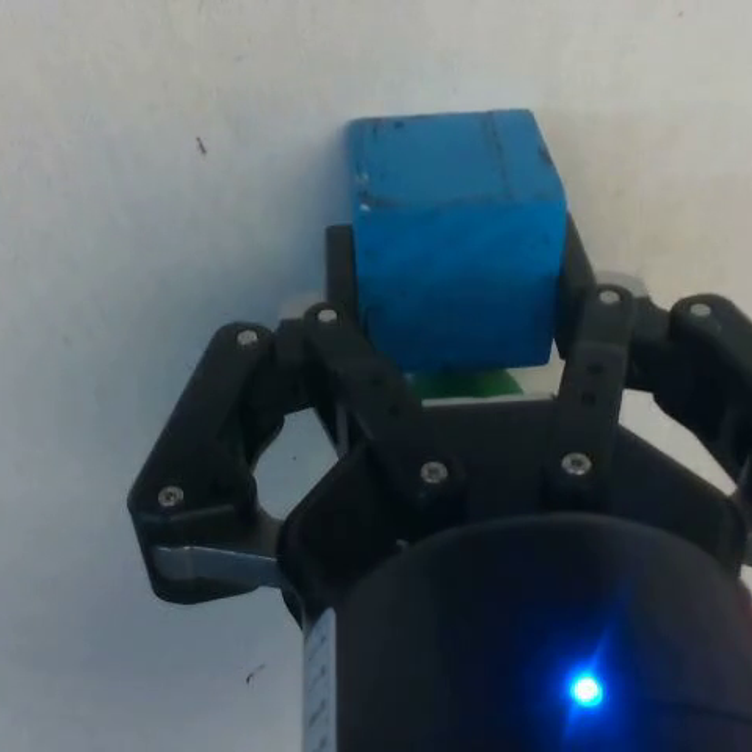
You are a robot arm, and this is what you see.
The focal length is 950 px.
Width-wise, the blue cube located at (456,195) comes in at 47 millimetres.
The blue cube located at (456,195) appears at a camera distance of 216 millimetres.
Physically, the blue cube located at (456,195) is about 66 millimetres in length.
